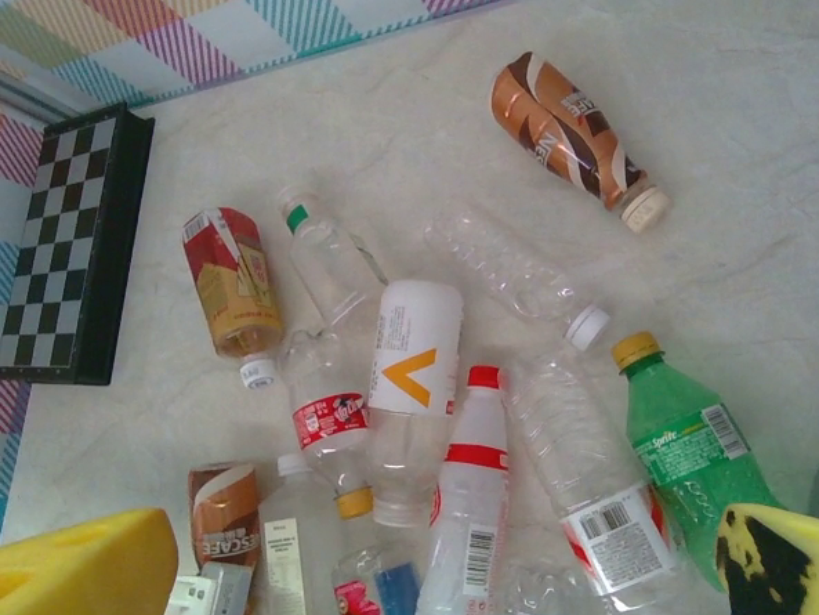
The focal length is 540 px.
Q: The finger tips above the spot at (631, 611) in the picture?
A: Yes.
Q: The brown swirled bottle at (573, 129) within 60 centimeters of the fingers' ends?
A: Yes
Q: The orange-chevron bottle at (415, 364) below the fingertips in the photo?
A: No.
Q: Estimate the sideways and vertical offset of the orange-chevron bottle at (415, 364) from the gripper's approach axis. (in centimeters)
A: Go 1.8 centimeters to the left and 12.6 centimeters down.
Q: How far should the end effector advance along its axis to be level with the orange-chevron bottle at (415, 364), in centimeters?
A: The orange-chevron bottle at (415, 364) is 28.0 centimeters ahead.
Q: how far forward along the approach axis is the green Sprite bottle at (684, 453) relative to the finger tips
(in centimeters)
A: Something like 18.3 centimeters.
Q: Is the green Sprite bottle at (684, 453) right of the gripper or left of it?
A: For the green Sprite bottle at (684, 453), it's right.
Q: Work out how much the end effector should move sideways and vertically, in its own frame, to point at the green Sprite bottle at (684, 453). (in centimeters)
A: To line the gripper up with the green Sprite bottle at (684, 453) in its own frame, it should move 14.2 centimeters to the right and 13.1 centimeters down.
